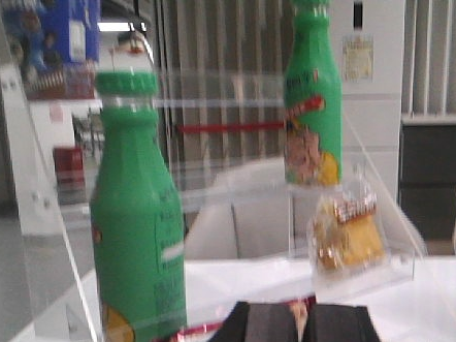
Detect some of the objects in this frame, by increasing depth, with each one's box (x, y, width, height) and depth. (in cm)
1. brown snack package: [311, 195, 74, 77], 51.5 cm
2. green bottle: [284, 0, 57, 186], 52.8 cm

